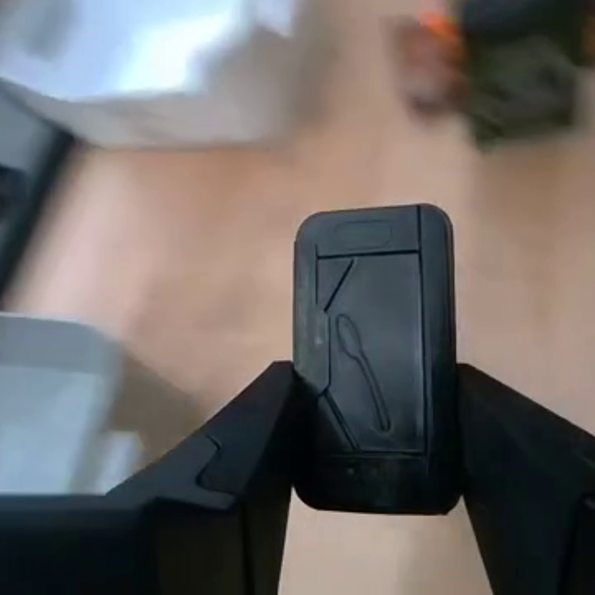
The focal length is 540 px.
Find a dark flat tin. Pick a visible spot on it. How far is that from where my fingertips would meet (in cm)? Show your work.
Where the fingertips would meet: at (371, 396), depth: about 11.0 cm
Dark flat tin: at (377, 357), depth: about 9.6 cm
Forward = object depth - fingertip depth = 9.6 - 11.0 = -1.4 cm
Right of the fingertips: about 0.0 cm
Down from the fingertips: about -0.9 cm
Total distance = sqrt(forward^2 + right^2 + down^2) = sqrt((-1.4)^2 + 0.0^2 + (-0.9)^2) = 1.7 cm
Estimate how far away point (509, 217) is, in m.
0.28
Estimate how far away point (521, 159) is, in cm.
28.6
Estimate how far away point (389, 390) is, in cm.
9.5
